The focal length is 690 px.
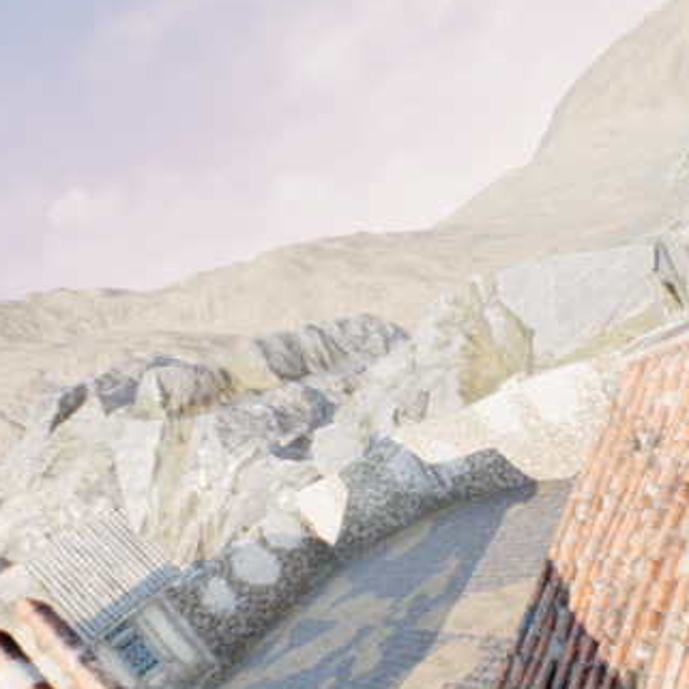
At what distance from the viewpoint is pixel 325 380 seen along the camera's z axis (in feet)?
146

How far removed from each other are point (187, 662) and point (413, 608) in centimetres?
899

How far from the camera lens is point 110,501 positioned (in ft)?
153

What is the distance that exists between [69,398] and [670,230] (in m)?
52.2

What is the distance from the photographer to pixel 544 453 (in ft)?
61.8

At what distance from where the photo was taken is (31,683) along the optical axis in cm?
295

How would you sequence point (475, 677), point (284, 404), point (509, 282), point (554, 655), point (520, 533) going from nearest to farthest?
point (554, 655) → point (475, 677) → point (520, 533) → point (509, 282) → point (284, 404)

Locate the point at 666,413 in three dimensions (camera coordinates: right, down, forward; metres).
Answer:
(2.84, 0.60, 5.61)

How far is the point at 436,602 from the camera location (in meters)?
16.2

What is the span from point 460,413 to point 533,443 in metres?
2.89

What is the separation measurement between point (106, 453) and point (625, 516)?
48.8 meters

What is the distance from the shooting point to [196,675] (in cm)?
2178

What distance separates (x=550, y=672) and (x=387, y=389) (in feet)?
99.2

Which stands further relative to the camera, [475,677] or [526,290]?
[526,290]

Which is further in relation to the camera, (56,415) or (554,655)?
(56,415)

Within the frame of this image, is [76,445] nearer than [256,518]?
No

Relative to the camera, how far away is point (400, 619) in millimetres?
16709

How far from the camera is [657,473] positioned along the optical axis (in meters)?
5.14

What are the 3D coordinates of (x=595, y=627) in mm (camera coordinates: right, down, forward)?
(1816, 2056, 4518)

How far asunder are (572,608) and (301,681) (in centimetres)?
1412

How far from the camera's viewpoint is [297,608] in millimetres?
23633

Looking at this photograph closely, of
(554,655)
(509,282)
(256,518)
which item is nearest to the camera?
(554,655)

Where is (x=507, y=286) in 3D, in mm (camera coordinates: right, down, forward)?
(6825, -2277, 27977)
